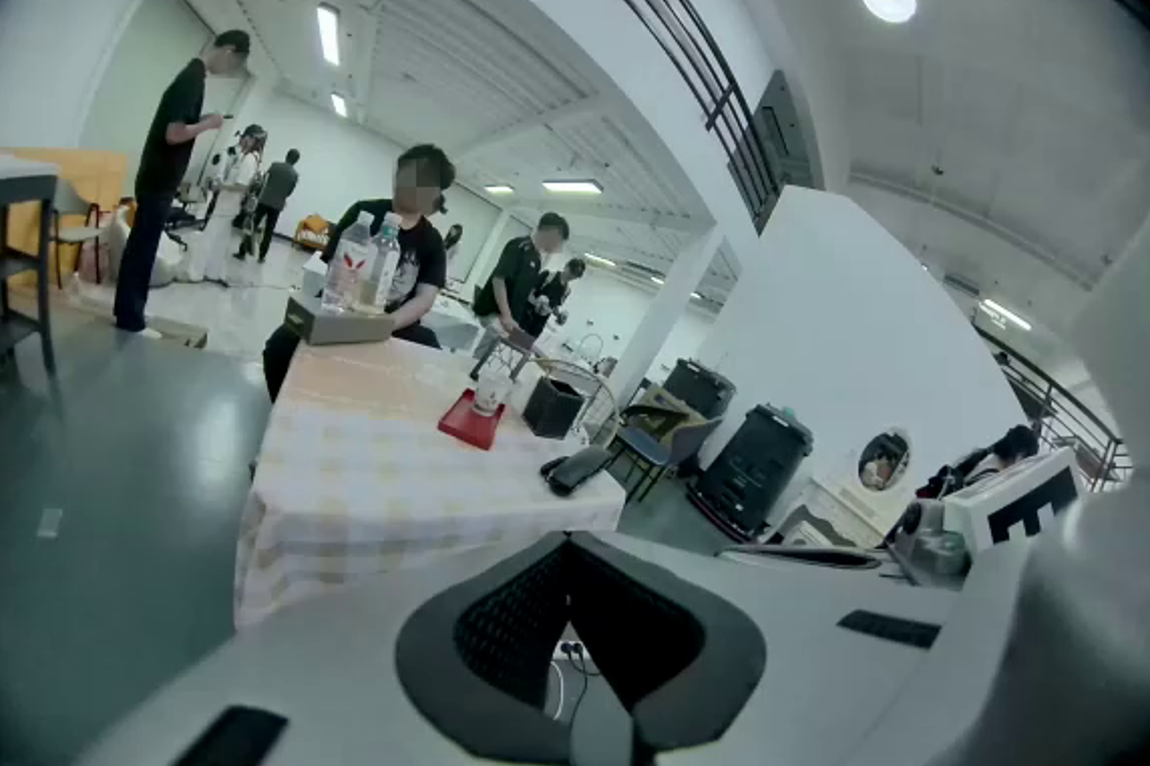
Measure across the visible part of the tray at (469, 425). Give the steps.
Actual span ≈ 9.6 cm
Edges: (452, 408), (496, 429)
Span in the image = √((496 − 452)² + (429 − 408)²) = 49 px
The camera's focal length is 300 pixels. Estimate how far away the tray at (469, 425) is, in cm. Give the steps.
Distance = focal length × actual span / span in the image = 300 × 9.6 / 49 = 58.8 cm
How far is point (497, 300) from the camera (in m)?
1.96
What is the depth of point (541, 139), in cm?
287.5
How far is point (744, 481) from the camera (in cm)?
216.3
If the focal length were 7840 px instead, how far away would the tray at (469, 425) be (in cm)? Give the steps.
Distance = focal length × actual span / span in the image = 7840 × 9.6 / 49 = 1536.0 cm
